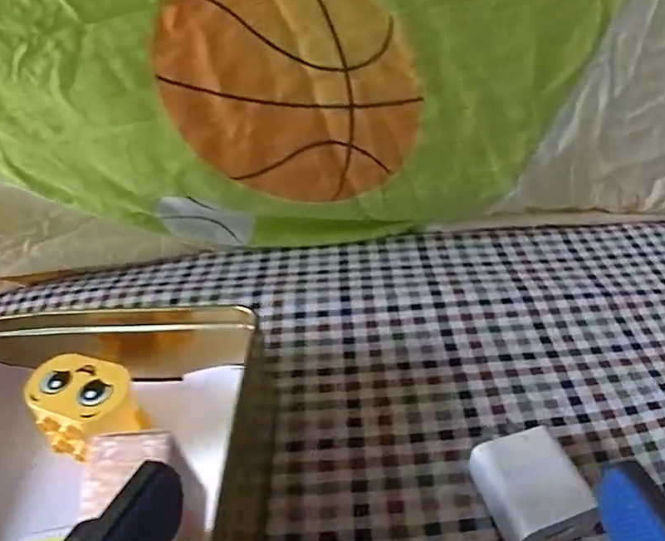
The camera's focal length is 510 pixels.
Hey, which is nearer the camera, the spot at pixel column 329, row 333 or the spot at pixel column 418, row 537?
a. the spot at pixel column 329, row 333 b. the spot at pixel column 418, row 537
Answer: b
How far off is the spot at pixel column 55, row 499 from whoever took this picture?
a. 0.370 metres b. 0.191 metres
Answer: b
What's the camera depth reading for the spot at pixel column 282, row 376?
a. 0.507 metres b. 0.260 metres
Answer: b
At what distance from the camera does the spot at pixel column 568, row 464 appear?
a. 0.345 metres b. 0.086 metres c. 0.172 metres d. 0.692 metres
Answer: c
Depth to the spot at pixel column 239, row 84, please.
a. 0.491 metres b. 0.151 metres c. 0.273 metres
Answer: c
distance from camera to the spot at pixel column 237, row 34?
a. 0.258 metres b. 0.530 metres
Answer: a
